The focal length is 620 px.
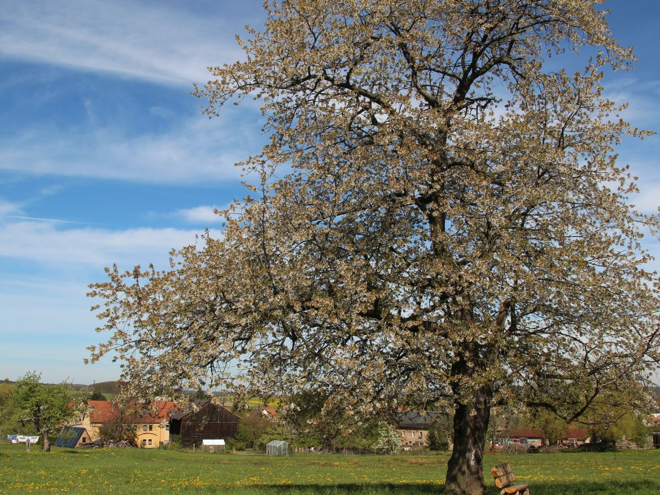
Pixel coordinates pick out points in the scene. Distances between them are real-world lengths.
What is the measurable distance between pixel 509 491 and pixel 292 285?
25.8ft

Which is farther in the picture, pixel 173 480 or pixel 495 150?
pixel 173 480

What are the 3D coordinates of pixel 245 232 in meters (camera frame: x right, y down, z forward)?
(-2.20, -0.38, 16.00)

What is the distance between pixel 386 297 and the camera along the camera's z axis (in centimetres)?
1527

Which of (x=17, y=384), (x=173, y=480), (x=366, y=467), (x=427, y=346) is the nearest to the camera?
(x=427, y=346)

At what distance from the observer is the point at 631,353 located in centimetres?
1579

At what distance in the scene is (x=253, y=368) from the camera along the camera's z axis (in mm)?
15410

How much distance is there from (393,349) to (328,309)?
81.6 inches

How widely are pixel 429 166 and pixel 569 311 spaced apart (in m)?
5.19

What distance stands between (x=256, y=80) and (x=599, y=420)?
13653mm

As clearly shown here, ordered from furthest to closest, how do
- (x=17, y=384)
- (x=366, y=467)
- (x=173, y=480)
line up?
(x=17, y=384) → (x=366, y=467) → (x=173, y=480)

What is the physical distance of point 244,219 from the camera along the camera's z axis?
1595 cm

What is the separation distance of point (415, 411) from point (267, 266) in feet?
19.6

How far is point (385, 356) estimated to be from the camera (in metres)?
14.8

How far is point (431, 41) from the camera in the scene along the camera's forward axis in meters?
17.6

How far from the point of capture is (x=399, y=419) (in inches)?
641

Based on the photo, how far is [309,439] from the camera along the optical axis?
16.6 metres

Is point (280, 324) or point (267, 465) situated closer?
point (280, 324)

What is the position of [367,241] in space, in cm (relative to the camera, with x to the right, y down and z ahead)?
(98, -16, 1602)

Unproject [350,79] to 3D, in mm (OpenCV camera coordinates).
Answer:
(607, -4911, 17896)

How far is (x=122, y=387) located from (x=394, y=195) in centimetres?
866

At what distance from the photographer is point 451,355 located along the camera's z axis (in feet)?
47.0

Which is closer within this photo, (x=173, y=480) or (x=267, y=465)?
(x=173, y=480)
